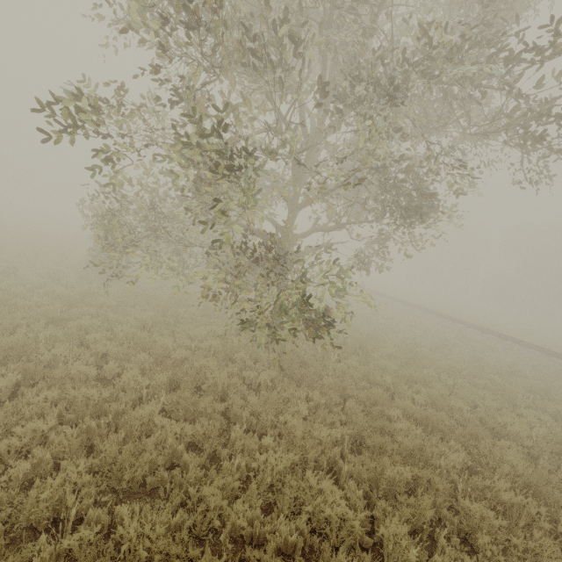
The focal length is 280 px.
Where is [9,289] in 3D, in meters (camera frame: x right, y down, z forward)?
(-9.07, 0.28, 9.38)

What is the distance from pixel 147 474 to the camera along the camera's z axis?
4371 millimetres

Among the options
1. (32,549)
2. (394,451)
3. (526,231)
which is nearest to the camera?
(32,549)

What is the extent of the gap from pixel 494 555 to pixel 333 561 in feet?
9.45

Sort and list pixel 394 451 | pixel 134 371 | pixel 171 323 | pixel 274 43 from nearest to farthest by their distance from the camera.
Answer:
pixel 274 43
pixel 394 451
pixel 134 371
pixel 171 323

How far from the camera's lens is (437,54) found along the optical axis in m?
5.07

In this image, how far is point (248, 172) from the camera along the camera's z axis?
13.0 ft

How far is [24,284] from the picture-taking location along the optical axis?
10.9 m

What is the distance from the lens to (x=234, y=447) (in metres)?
4.95

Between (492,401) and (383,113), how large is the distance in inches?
376

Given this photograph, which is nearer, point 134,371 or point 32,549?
point 32,549

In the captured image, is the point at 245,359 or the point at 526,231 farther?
the point at 526,231

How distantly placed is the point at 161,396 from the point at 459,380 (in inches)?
401

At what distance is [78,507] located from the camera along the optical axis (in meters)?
3.36

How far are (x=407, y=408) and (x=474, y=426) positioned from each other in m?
1.93

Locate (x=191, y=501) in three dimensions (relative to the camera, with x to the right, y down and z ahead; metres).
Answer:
(-1.20, 2.98, 3.79)

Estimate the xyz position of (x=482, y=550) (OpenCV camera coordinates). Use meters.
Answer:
(3.01, 4.02, 4.20)

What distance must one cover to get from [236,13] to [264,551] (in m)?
7.61

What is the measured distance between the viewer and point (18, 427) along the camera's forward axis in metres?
4.16

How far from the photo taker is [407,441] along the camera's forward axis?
6.01 meters

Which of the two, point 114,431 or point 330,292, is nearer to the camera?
point 330,292
